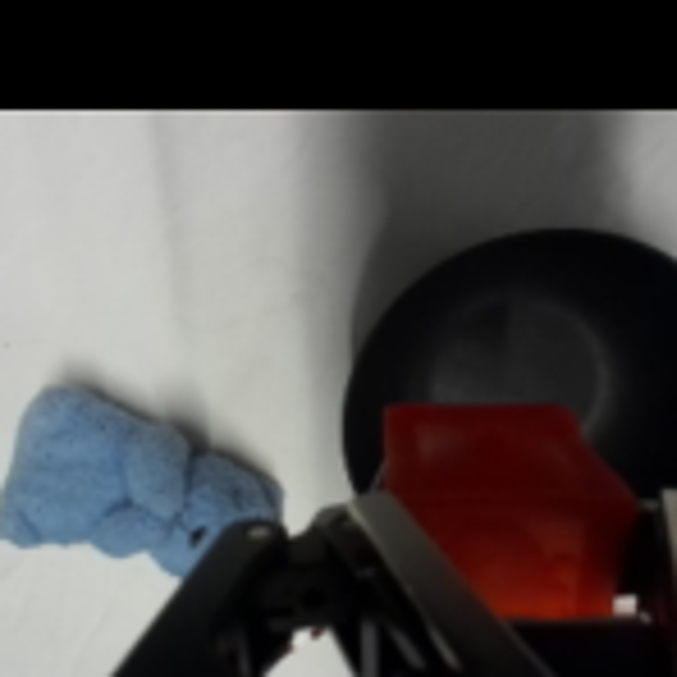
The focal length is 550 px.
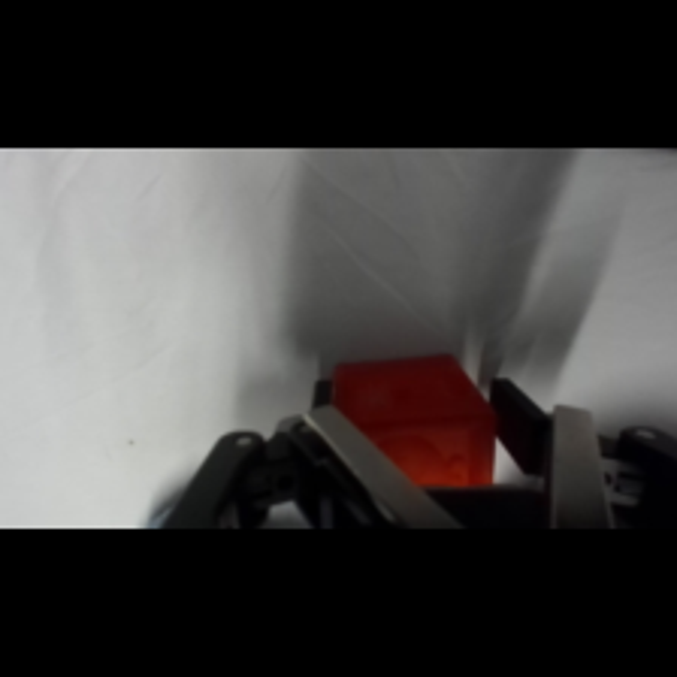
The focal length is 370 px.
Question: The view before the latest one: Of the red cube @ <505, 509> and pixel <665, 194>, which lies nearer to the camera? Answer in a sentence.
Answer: Between the red cube @ <505, 509> and pixel <665, 194>, the one closer to the camera is the red cube @ <505, 509>.

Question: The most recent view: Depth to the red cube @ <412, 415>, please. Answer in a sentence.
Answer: The camera is separated from the red cube @ <412, 415> by 4.9 in.

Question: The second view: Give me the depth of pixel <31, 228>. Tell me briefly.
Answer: The distance from the camera to pixel <31, 228> is 5.8 in.

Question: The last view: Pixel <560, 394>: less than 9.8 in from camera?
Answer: yes

